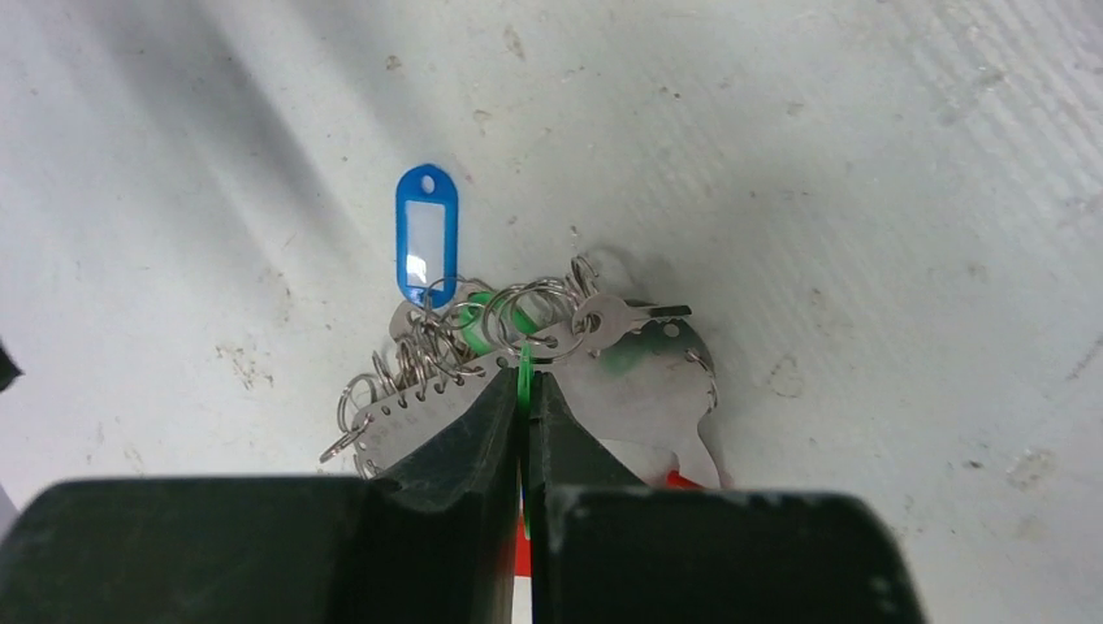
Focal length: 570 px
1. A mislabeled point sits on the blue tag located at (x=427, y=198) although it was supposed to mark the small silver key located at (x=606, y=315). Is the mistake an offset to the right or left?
left
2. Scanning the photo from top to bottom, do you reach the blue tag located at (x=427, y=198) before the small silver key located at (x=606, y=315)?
yes
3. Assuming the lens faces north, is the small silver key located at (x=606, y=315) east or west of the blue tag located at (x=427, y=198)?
east
